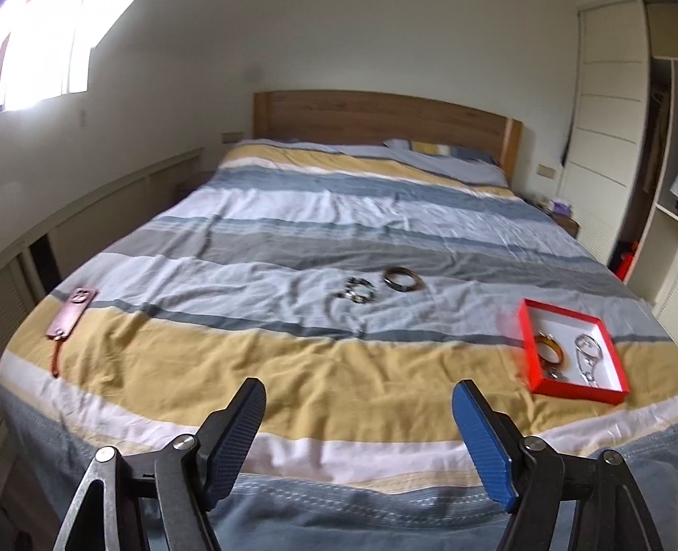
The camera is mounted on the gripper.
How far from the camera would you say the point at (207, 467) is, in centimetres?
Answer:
About 6.1 cm
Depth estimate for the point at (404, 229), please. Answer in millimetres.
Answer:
About 844 mm
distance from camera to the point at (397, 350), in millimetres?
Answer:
About 425 mm
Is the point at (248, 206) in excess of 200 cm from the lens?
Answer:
No
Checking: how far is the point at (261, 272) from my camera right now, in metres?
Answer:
About 0.590 m
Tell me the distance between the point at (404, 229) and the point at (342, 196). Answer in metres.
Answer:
About 0.347 m
